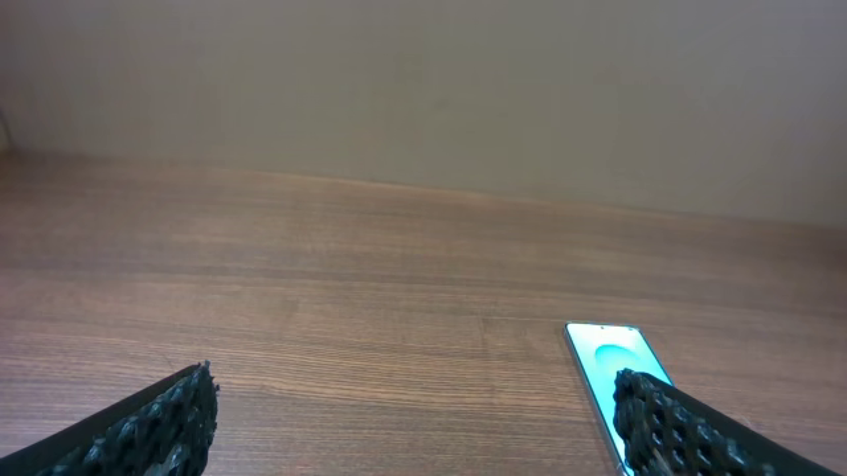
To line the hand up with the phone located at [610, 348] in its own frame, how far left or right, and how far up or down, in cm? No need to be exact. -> Right: 16 cm, down: 17 cm
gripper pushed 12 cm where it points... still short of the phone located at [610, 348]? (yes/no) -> Yes
